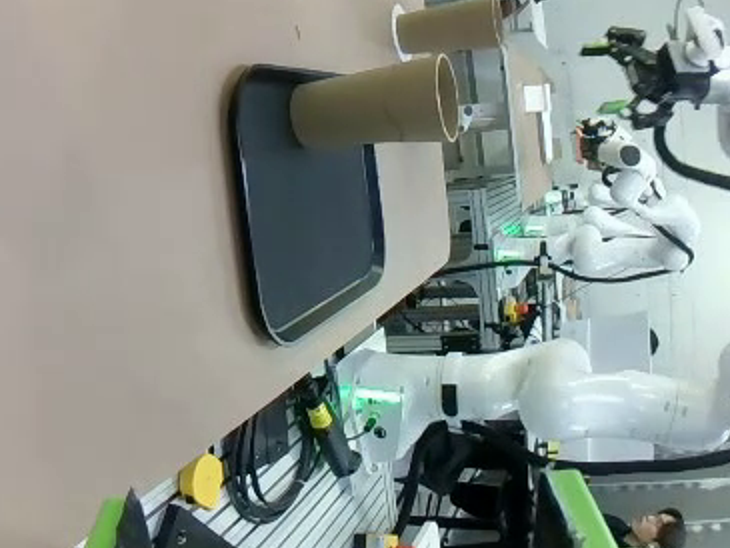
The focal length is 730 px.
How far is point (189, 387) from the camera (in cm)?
54.4
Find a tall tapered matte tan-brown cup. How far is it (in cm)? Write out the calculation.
Position in the image: (399, 103)
Endpoints: (290, 107), (456, 98)
Size in the image = √((456 − 290)² + (107 − 98)²) = 166 px
True size ≈ 16.8 cm
Depth = focal length × true size ÷ size in the image = 730 × 16.8 ÷ 166 = 73.9 cm
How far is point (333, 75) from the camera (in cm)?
80.2
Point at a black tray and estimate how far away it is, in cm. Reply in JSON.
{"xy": [309, 207], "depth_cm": 75.6}
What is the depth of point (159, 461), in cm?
50.0
